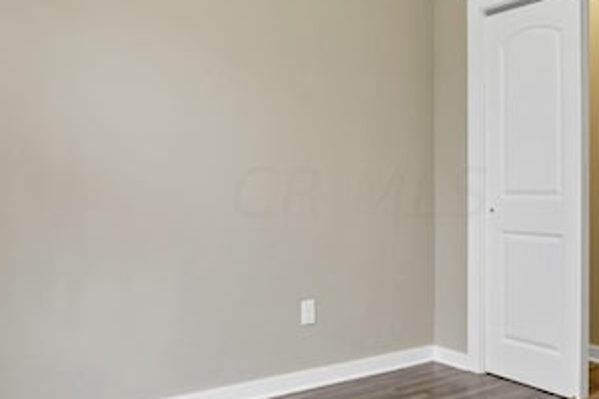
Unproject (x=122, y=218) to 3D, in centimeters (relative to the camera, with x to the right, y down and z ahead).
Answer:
(-74, 8, 282)

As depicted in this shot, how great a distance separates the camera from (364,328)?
357 centimetres

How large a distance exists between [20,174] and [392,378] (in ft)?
6.96

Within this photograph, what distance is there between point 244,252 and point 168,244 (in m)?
0.39

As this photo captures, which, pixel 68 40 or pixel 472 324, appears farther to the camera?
pixel 472 324

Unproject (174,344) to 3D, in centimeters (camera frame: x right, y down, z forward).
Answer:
(-55, 65, 297)

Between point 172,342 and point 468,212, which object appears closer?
point 172,342

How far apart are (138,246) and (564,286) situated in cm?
202

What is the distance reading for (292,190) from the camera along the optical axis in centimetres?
329

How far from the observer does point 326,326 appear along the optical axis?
343 centimetres

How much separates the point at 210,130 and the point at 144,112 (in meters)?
0.32

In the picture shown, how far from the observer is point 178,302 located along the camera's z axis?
2.98 meters

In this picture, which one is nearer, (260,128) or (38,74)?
(38,74)

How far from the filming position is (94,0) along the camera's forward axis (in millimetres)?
2741

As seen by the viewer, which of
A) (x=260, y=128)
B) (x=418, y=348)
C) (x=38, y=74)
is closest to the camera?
(x=38, y=74)

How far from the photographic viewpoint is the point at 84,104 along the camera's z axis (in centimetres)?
273

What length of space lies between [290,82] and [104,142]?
38.7 inches

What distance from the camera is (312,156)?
336 cm

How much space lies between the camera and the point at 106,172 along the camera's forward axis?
9.12ft

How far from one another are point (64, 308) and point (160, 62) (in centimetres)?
111

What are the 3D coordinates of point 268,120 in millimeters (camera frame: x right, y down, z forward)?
(-144, -392, 3207)

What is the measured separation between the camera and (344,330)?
138 inches

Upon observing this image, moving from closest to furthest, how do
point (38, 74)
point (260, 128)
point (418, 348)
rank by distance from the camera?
point (38, 74)
point (260, 128)
point (418, 348)
